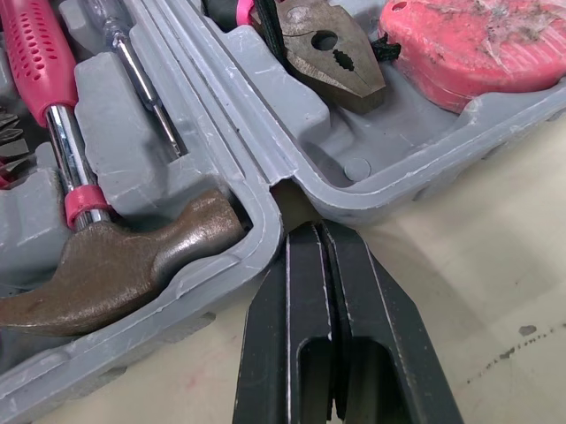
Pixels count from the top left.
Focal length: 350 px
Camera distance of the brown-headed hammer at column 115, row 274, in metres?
0.086 metres
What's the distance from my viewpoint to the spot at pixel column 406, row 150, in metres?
0.105 metres
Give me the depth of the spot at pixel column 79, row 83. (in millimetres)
120 millimetres
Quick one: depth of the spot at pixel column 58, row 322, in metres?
0.080 metres
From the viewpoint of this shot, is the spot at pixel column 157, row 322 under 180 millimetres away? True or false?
true
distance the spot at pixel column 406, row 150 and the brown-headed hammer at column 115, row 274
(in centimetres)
8.8 centimetres
